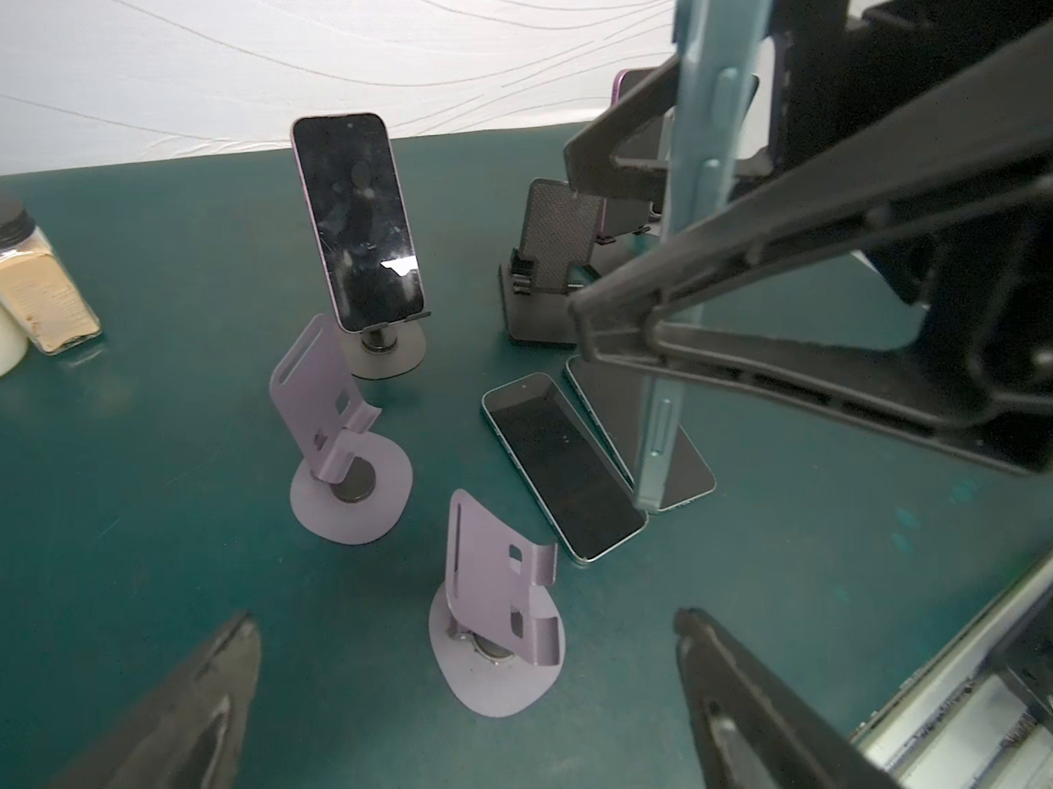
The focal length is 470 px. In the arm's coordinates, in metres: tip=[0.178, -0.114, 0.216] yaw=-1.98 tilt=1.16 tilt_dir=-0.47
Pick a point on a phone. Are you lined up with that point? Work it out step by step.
Phone: pixel (696, 193)
Spot straight below the gripper: (406, 731)
Gap right in the image ≈ 0.031 m
Gap up in the image ≈ 0.050 m
Image right, in the arm's axes = (cos(yaw), sin(yaw)) = (cos(-1.98), sin(-1.98)) = (-0.398, -0.917)
Image up, in the arm's axes = (-sin(yaw), cos(yaw)) = (0.917, -0.398)
Move = gap right × image right + gap up × image up = 0.031 × (-0.398, -0.917) + 0.050 × (0.917, -0.398) = (0.034, -0.048) m
New position = tip + move = (0.178, -0.114) + (0.034, -0.048) = (0.212, -0.162) m
Distance to move = √(0.034² + (-0.048)²) = 0.059 m
Lined up (within 0.02 m)? 0.059 ≥ 0.02, so no
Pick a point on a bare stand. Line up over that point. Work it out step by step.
Bare stand: pixel (326, 421)
Spot straight below the gripper: (406, 731)
Gap right in the image ≈ -0.061 m
Gap up in the image ≈ 0.139 m
Image right, in the arm's axes = (cos(yaw), sin(yaw)) = (cos(-1.98), sin(-1.98)) = (-0.398, -0.917)
Image up, in the arm's axes = (-sin(yaw), cos(yaw)) = (0.917, -0.398)
Move = gap right × image right + gap up × image up = -0.061 × (-0.398, -0.917) + 0.139 × (0.917, -0.398) = (0.152, 0.001) m
New position = tip + move = (0.178, -0.114) + (0.152, 0.001) = (0.330, -0.113) m
Distance to move = √(0.152² + 0.001²) = 0.152 m
Already lined up (within 0.02 m)? 0.152 ≥ 0.02, so no
